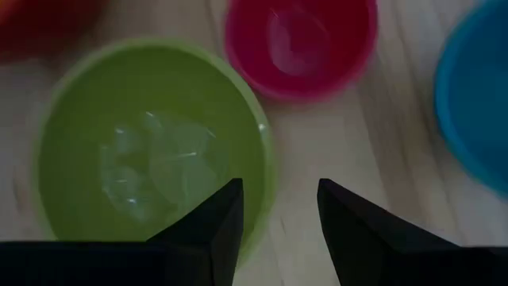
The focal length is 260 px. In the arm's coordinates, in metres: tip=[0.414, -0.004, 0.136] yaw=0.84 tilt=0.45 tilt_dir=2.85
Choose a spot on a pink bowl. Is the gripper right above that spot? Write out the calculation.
Pink bowl: pixel (300, 42)
Going straight down, the gripper lands at: (295, 170)
Gap right in the picture ≈ 0.004 m
Gap up in the picture ≈ 0.119 m
Picture right, in the arm's axes = (cos(yaw), sin(yaw)) = (cos(0.84), sin(0.84)) = (0.667, 0.745)
Picture up, in the arm's axes = (-sin(yaw), cos(yaw)) = (-0.745, 0.667)
Move = gap right * picture right + gap up * picture up = 0.004 * (0.667, 0.745) + 0.119 * (-0.745, 0.667) = (-0.086, 0.082) m
New position = tip + move = (0.414, -0.004) + (-0.086, 0.082) = (0.328, 0.078) m
Distance to move = sqrt((-0.086)^2 + 0.082^2) = 0.119 m
Lined up (within 0.02 m)? 0.119 >= 0.02, so no
